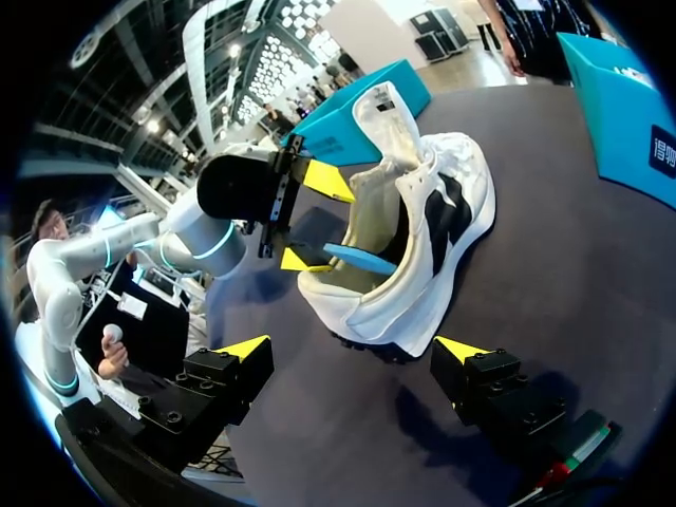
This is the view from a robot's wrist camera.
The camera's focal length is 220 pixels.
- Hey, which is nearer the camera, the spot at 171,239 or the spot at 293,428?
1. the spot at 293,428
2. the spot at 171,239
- 1
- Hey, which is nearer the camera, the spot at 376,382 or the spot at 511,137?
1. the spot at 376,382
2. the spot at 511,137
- 1
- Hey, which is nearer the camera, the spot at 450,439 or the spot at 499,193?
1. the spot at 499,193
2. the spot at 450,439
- 2
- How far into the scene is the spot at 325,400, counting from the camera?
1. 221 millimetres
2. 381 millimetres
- 1
